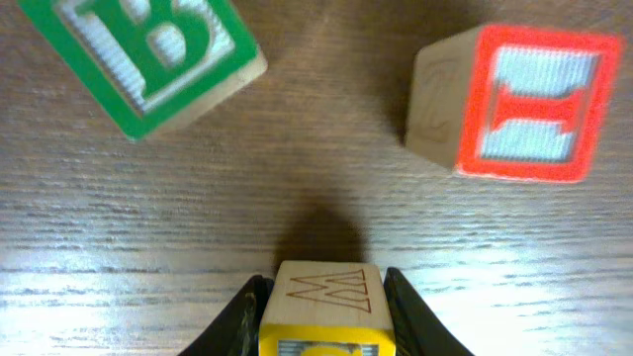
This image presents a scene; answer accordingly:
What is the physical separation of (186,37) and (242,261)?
68 millimetres

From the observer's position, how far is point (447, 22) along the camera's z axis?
89 millimetres

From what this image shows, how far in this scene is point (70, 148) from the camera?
0.089 meters

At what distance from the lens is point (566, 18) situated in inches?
3.61

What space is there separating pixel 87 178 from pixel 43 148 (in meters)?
0.014

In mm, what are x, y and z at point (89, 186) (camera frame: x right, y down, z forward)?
(-66, 2, 92)

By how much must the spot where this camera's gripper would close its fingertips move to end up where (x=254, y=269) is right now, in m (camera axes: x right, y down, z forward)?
(-0.019, -0.005, 0.007)

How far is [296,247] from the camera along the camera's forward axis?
101 millimetres

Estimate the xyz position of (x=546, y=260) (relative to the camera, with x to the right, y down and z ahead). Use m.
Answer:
(0.080, 0.029, 0.110)

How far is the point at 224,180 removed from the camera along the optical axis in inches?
3.72

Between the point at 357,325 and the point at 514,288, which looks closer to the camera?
the point at 357,325

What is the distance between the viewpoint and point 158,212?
0.312ft

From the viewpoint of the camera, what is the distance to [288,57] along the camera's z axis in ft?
0.289

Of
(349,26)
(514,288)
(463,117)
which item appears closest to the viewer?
(463,117)

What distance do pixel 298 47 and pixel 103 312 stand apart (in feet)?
0.334

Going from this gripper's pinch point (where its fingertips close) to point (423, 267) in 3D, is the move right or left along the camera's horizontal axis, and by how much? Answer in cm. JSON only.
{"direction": "right", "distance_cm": 3.6}

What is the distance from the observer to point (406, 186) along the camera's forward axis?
0.100 metres

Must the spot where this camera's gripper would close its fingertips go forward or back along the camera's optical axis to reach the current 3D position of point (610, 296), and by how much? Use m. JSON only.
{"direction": "forward", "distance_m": 0.021}

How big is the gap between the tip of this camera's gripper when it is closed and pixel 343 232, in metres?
0.020

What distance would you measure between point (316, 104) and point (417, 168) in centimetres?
3.7

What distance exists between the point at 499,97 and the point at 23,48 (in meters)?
0.115

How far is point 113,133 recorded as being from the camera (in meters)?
0.089

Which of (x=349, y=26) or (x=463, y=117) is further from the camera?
(x=349, y=26)

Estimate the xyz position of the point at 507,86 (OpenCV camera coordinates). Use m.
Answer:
(0.038, -0.018, 0.064)

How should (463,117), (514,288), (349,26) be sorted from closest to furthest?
(463,117) < (349,26) < (514,288)

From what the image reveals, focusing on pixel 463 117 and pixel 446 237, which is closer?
pixel 463 117
